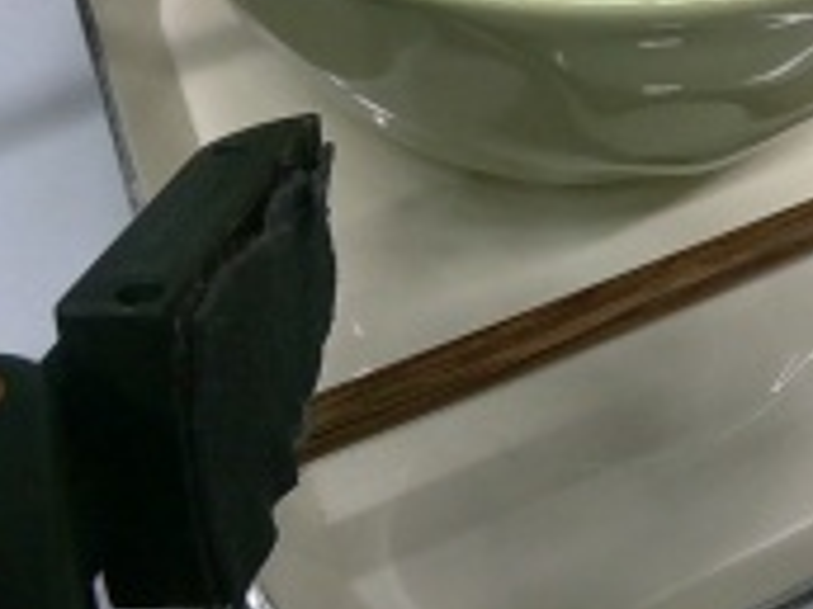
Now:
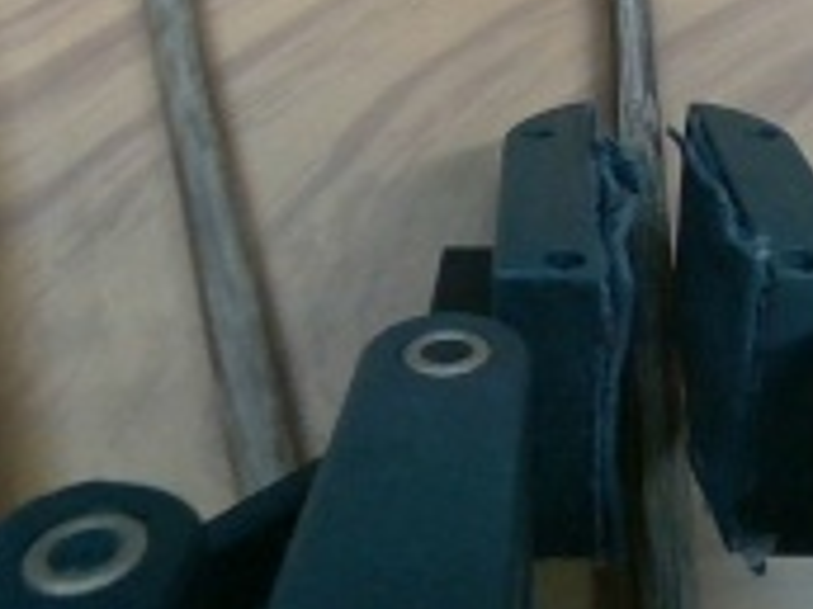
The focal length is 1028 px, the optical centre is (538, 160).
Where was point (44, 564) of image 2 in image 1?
on the gripper
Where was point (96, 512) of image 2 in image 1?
on the gripper
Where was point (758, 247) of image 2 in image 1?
on the gripper
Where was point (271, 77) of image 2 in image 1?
out of view
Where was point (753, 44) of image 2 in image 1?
out of view
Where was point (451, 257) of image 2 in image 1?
on the gripper
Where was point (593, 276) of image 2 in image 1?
on the gripper
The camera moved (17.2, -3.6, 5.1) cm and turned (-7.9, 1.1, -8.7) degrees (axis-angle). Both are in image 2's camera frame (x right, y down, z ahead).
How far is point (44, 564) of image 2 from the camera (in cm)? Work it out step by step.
In image 1: it moves with the camera, so can't triangulate
Depth by eye ≈ 5.6 cm
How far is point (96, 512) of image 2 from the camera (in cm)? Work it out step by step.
In image 1: it moves with the camera, so can't triangulate
Depth by eye ≈ 5.9 cm
